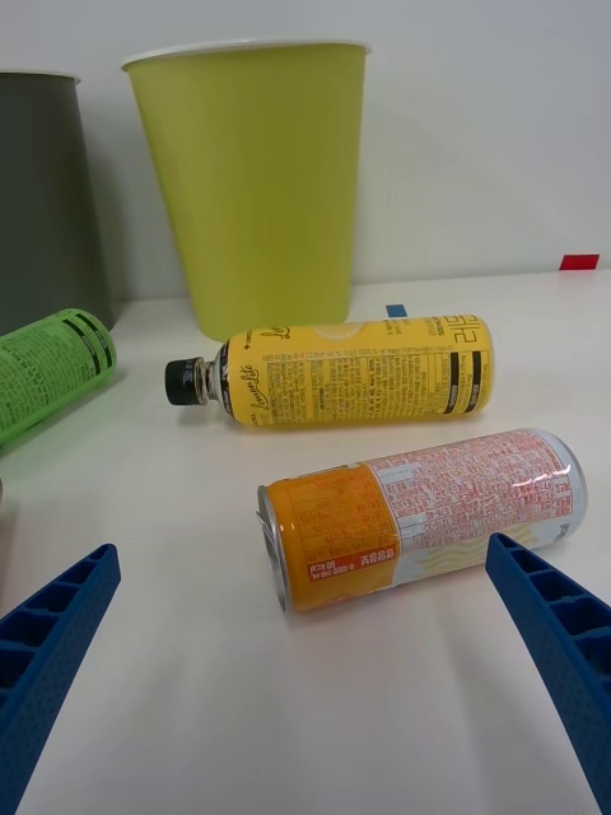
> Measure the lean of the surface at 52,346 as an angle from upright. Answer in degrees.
43°.
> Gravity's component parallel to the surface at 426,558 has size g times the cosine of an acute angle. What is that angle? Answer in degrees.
5°.
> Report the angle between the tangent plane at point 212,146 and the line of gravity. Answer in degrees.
9°.
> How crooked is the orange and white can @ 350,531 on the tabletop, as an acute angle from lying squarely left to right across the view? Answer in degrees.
15°.
